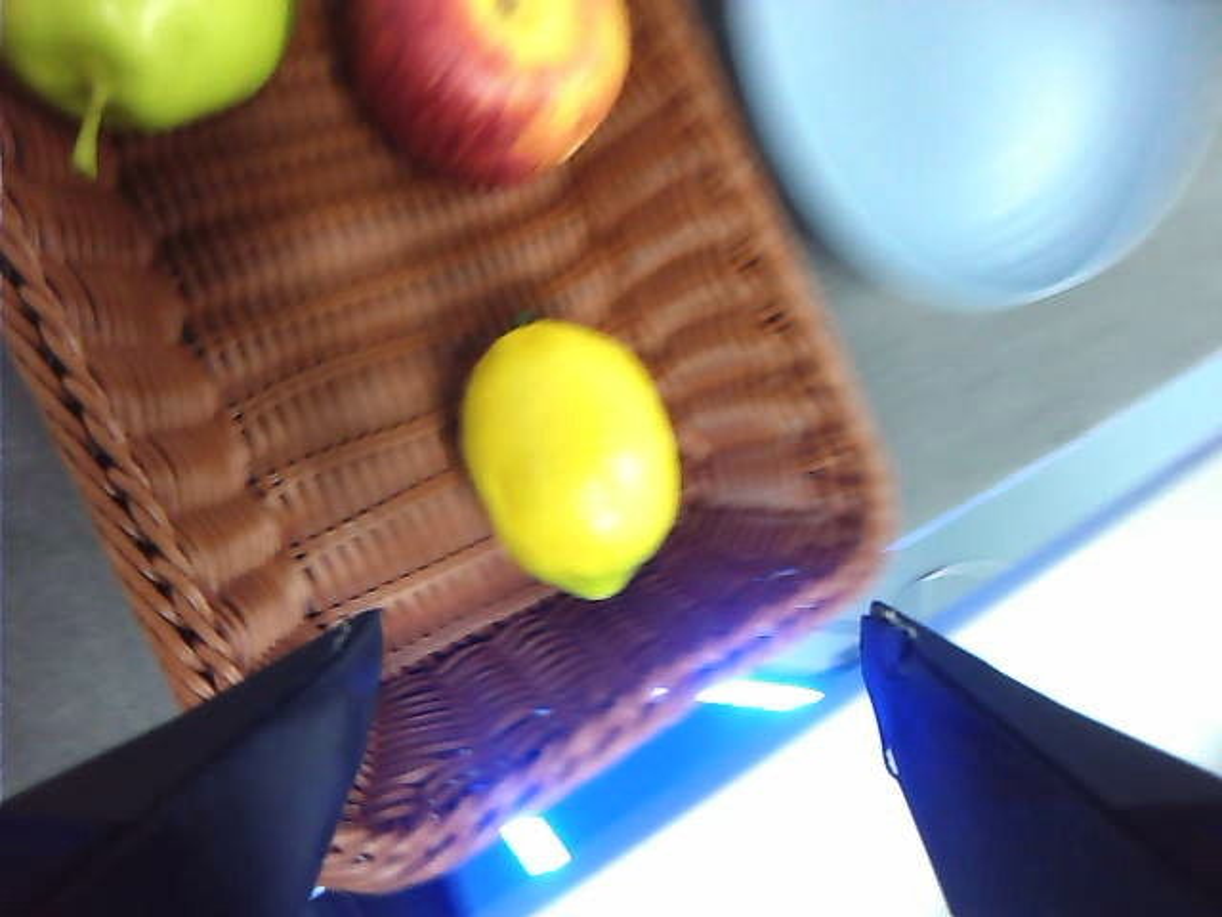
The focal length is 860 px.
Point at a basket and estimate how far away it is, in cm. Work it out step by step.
Pixel: (308, 383)
Edge pixels: (96, 525), (791, 237)
Span in pixels = sqrt((791 - 96)^2 + (525 - 237)^2) = 752 px
Real span: about 20.0 cm
Depth = focal length * real span / span in pixels = 860 * 20.0 / 752 = 22.9 cm
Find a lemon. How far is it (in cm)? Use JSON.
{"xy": [569, 457], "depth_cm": 22.6}
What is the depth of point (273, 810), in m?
0.095
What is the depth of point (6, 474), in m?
0.226
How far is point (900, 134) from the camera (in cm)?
36.7
